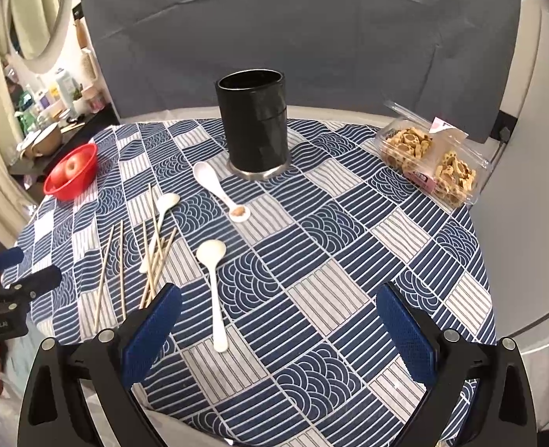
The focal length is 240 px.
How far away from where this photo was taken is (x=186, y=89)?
0.559 m

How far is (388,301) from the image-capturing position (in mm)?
97

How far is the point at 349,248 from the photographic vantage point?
0.312 meters

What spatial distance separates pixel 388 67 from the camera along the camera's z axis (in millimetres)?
405

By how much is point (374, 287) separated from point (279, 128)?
26.7 centimetres

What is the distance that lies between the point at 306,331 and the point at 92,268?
1.136ft

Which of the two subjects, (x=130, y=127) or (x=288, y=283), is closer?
(x=288, y=283)

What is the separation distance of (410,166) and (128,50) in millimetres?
776

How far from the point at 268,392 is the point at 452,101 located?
67.3cm

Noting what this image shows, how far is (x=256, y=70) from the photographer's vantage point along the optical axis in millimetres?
341

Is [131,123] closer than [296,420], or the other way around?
[296,420]

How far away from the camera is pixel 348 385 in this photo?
0.678ft

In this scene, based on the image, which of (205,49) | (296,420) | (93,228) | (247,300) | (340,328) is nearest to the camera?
(296,420)

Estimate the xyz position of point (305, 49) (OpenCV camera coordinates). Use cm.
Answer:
(6.8, -38.1, 42.4)

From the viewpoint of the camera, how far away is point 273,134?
13.81 inches

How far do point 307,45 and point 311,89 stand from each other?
0.114 m

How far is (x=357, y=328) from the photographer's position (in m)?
0.246

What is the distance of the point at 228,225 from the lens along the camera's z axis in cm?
35.0

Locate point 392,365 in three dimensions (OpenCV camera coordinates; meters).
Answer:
(0.133, 0.161, 0.213)

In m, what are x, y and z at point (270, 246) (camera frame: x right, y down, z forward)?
(-0.006, 0.031, 0.322)

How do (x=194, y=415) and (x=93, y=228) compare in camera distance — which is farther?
(x=93, y=228)

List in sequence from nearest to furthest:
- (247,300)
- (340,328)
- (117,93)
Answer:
(340,328) < (247,300) < (117,93)

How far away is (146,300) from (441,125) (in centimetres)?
48.9
